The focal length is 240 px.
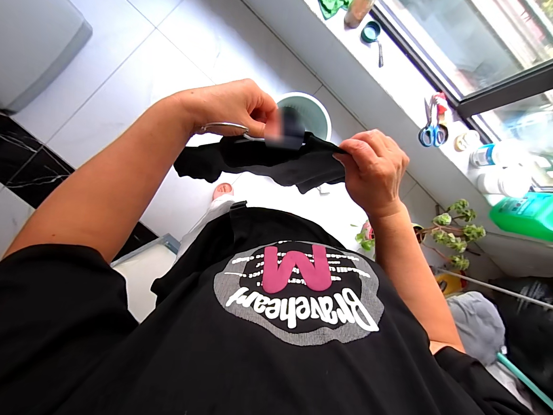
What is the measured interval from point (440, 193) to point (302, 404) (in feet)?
4.807

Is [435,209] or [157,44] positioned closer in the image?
[157,44]

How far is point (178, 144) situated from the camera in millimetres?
263

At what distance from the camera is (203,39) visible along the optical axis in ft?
3.858

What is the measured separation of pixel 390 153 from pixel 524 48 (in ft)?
3.816

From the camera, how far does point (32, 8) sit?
2.832 ft

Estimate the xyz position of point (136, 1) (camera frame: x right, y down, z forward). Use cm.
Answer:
(-71.0, -103.9, 119.5)

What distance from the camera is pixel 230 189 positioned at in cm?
123.1

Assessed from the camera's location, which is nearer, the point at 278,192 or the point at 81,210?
the point at 81,210

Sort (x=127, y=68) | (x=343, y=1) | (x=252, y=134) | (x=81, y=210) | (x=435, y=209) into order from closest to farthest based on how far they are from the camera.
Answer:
1. (x=81, y=210)
2. (x=252, y=134)
3. (x=343, y=1)
4. (x=127, y=68)
5. (x=435, y=209)

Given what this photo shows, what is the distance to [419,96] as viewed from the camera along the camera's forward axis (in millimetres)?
1041

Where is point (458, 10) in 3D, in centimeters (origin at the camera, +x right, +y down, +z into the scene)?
(88.2, -95.2, 114.5)

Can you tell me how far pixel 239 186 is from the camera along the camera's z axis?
124.1cm

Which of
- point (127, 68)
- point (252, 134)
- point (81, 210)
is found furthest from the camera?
point (127, 68)

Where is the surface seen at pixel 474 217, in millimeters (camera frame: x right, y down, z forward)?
(910, 45, 1086)

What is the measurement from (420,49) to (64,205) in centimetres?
134.2

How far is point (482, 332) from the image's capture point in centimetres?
100.0

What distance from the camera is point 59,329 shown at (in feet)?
0.539

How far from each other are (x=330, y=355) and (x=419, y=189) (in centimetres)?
146.9

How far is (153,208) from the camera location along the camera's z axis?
47.21 inches

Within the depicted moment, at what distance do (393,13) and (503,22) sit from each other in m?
0.415

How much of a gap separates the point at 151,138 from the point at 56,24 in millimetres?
1217
